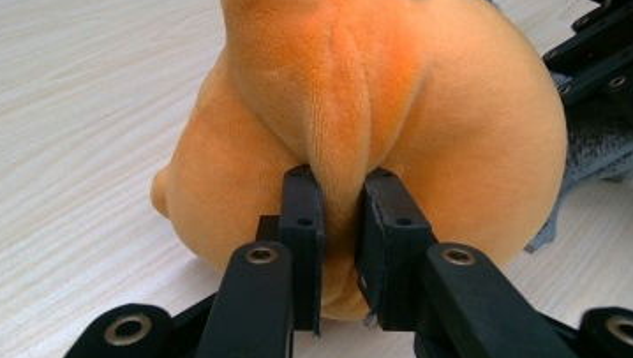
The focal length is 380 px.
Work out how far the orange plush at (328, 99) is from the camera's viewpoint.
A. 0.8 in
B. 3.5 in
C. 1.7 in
B
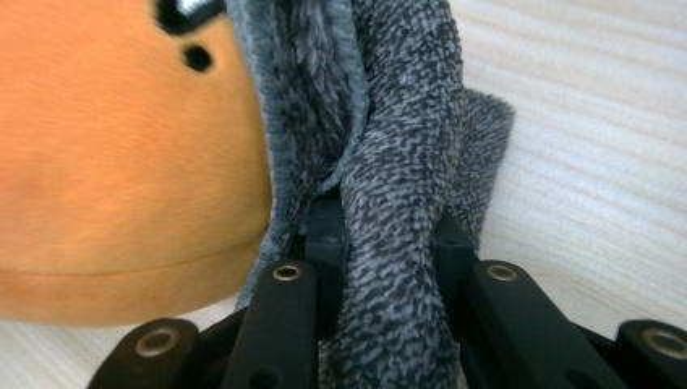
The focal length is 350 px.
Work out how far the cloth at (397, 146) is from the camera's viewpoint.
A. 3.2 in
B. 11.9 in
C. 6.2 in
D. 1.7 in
A
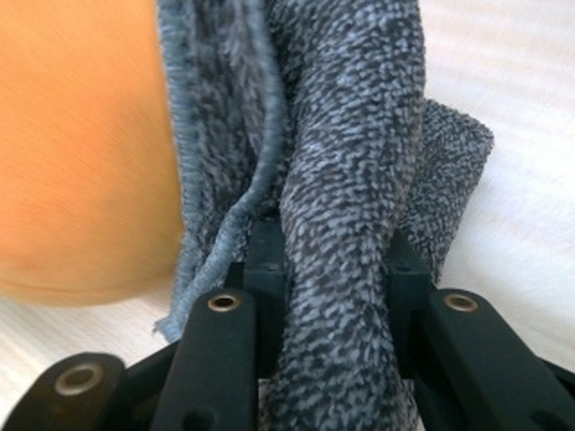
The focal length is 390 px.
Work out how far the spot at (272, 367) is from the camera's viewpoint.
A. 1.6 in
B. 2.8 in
B
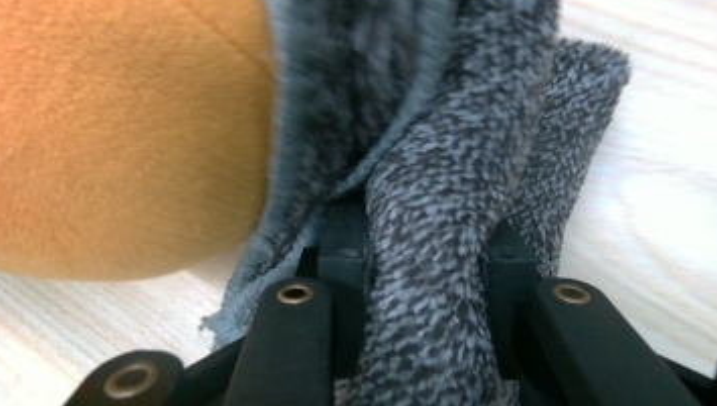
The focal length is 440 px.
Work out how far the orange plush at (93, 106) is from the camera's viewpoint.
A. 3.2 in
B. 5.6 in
A
